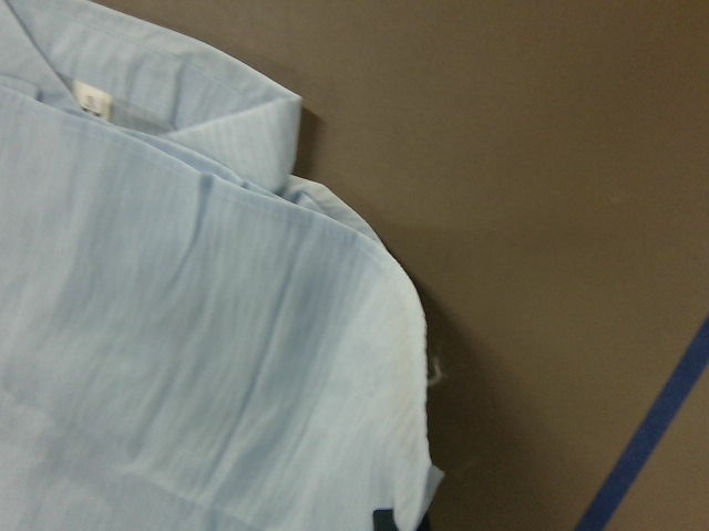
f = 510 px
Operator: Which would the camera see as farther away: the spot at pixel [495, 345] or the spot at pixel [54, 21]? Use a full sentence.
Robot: Of the spot at pixel [495, 345] and the spot at pixel [54, 21], the more distant from the viewpoint is the spot at pixel [54, 21].
